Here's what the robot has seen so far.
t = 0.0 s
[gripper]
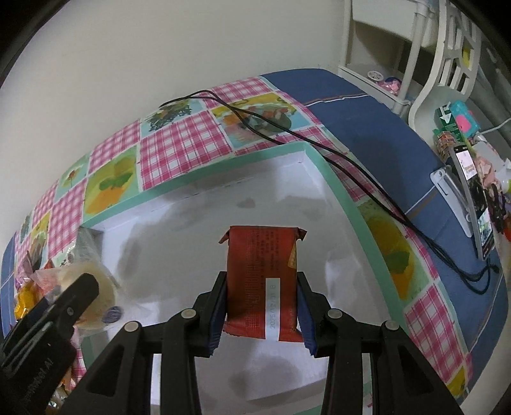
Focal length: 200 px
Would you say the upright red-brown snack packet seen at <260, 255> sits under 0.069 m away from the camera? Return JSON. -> {"answer": false}
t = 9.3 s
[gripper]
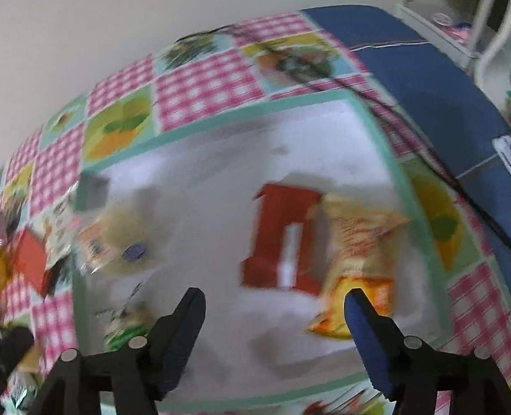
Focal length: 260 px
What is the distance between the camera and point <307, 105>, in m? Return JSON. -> {"answer_m": 0.226}
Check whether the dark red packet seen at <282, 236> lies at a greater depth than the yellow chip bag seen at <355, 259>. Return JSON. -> {"answer": true}
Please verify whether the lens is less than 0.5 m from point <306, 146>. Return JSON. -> {"answer": true}
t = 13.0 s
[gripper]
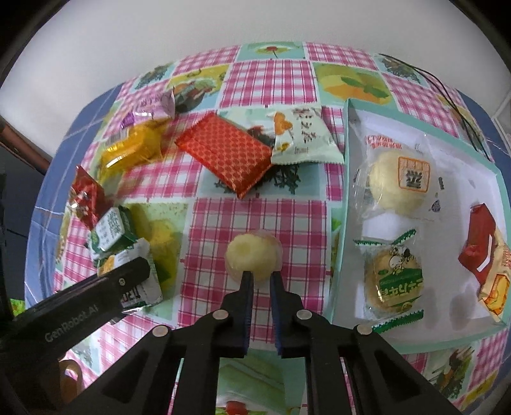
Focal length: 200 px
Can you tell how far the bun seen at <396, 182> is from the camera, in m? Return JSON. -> {"answer_m": 0.115}
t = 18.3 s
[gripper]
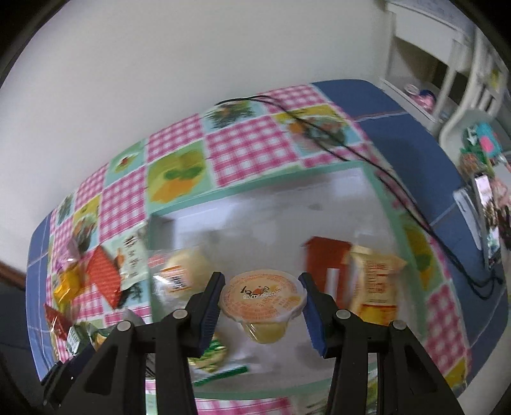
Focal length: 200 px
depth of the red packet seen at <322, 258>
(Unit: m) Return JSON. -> {"answer_m": 0.182}
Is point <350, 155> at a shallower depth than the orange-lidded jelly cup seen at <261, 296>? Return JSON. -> {"answer": false}
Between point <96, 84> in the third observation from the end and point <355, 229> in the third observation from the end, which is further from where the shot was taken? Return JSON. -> {"answer": "point <96, 84> in the third observation from the end"}
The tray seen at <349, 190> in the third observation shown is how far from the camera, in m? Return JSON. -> {"answer_m": 0.136}
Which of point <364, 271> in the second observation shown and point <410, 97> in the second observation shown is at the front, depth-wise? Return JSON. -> {"answer": "point <364, 271> in the second observation shown"}
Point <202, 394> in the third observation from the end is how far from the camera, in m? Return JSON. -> {"answer_m": 0.155}
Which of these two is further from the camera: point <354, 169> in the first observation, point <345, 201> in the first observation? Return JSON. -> {"answer": "point <354, 169> in the first observation"}
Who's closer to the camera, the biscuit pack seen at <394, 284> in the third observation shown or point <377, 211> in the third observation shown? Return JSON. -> {"answer": "biscuit pack seen at <394, 284> in the third observation shown"}
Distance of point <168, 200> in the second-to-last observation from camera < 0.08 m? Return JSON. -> {"answer": false}
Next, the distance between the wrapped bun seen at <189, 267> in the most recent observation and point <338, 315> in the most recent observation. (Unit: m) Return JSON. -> {"answer_m": 0.140}
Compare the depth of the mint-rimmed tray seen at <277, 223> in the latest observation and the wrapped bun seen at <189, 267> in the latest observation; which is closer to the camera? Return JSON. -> {"answer": "wrapped bun"}
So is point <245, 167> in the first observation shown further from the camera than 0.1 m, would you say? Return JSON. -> {"answer": true}
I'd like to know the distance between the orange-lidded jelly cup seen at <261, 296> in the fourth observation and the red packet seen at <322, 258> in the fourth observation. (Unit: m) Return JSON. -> {"answer_m": 0.102}
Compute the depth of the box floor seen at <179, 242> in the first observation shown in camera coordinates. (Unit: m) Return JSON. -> {"answer_m": 0.178}
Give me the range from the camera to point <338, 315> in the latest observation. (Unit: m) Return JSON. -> {"answer_m": 0.075}
